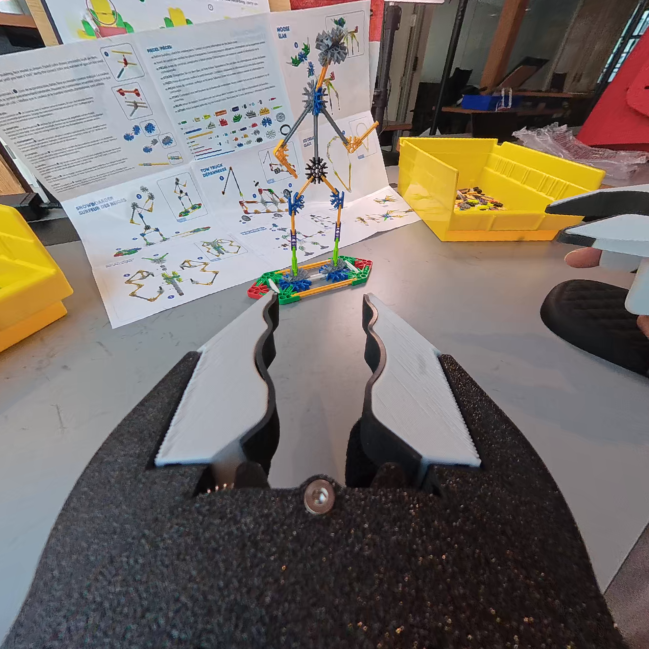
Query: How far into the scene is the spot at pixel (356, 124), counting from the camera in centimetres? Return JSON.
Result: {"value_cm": 53.3}
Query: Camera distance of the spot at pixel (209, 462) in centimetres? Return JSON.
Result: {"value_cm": 6.2}
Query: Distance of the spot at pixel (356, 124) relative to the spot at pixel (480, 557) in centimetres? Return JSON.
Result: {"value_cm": 65.1}
